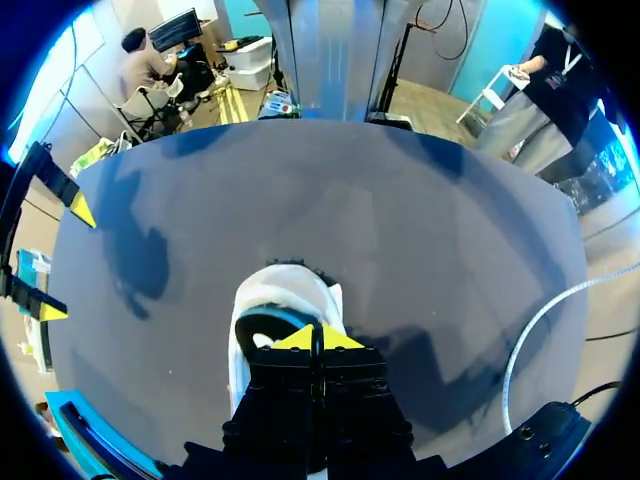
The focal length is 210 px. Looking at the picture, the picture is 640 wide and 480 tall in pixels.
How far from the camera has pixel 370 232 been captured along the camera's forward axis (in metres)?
0.241

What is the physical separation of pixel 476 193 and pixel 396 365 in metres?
0.275

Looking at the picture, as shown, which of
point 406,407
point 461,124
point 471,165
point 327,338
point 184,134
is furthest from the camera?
point 461,124

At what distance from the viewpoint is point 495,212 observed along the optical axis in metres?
0.247

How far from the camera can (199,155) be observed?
28.7 centimetres

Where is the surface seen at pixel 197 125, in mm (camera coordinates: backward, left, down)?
(-1363, 1021, -1012)

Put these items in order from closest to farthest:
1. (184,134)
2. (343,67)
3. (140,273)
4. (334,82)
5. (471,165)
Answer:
1. (140,273)
2. (471,165)
3. (184,134)
4. (343,67)
5. (334,82)

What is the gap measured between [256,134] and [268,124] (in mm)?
28

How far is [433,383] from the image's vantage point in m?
0.184

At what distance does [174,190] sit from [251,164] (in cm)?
13.4

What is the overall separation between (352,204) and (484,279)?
20.9cm

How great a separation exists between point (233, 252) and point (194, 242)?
62 mm

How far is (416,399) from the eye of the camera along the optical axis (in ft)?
0.587

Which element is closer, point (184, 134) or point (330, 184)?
point (330, 184)

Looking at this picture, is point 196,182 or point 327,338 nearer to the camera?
point 327,338

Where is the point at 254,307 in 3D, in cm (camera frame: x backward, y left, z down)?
(-11.1, 3.6, 3.5)

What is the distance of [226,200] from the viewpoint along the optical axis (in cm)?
25.8

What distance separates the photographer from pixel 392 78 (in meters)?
0.771

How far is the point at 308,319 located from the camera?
0.110 meters

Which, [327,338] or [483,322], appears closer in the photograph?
[327,338]

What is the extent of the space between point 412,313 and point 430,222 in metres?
0.117

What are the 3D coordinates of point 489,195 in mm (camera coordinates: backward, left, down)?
(-256, -281, -82)

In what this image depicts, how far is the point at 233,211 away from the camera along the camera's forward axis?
0.253 meters
